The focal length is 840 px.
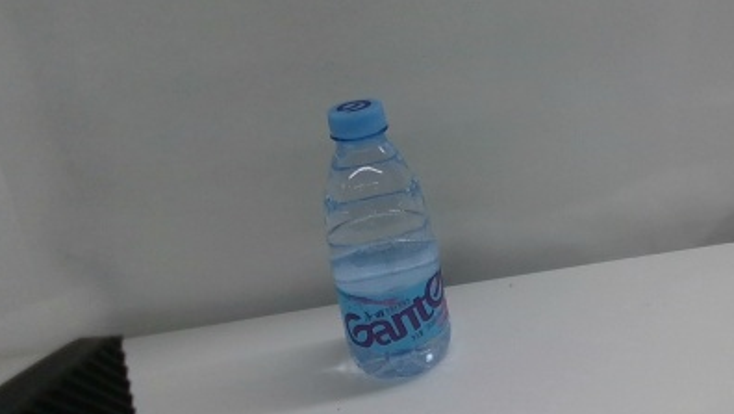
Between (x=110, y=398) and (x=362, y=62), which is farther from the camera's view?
(x=362, y=62)

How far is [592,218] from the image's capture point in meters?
0.620

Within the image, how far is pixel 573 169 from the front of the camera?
604 millimetres

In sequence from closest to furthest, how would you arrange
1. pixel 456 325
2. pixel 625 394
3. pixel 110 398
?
pixel 110 398, pixel 625 394, pixel 456 325

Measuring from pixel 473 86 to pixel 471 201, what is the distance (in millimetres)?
87

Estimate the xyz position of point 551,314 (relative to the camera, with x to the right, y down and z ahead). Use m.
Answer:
(0.122, 0.071, 0.549)

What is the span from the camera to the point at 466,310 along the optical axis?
577mm

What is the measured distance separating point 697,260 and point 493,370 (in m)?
0.188

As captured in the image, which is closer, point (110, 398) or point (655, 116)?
point (110, 398)

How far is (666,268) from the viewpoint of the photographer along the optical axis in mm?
580

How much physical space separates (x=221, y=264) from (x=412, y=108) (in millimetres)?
185

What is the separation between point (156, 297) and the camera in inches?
25.43

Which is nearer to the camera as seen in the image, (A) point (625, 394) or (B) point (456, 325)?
(A) point (625, 394)

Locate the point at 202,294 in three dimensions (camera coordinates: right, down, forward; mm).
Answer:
(-122, 65, 645)

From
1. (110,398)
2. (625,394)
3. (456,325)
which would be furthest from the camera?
(456,325)

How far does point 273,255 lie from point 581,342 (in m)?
0.239

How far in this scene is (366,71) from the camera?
0.577 metres

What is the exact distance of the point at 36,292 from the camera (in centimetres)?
64.2

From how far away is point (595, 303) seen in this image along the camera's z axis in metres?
0.553

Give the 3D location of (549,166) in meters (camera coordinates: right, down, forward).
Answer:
(0.133, -0.030, 0.603)

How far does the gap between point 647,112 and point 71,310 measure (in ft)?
1.471

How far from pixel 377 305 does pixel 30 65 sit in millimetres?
287

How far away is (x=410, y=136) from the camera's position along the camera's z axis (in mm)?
594
